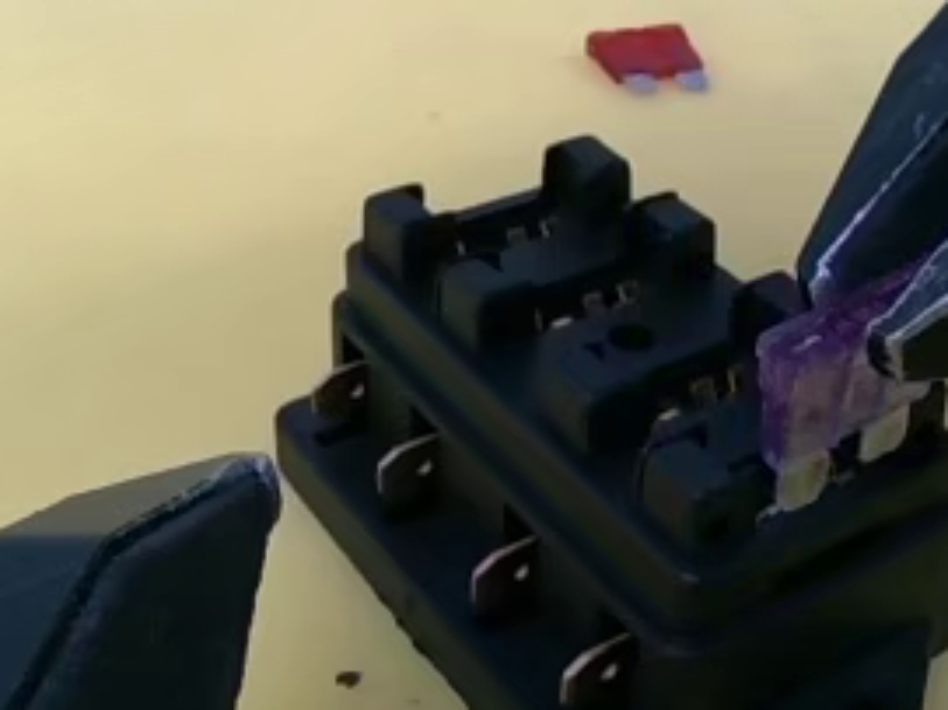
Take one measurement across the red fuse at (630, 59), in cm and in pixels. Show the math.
True size ~ 2.0 cm
Endpoints: (593, 62), (698, 56)
Apparent size = sqrt((698 - 593)**2 + (62 - 56)**2) = 105 px
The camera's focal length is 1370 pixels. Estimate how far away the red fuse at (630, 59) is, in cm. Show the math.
Distance = focal length * true size / apparent size = 1370 * 2.0 / 105 = 26.1 cm
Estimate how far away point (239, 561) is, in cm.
9.7
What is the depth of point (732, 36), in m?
0.271
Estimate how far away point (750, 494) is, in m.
0.116
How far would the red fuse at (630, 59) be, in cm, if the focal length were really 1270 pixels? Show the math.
Distance = focal length * true size / apparent size = 1270 * 2.0 / 105 = 24.2 cm
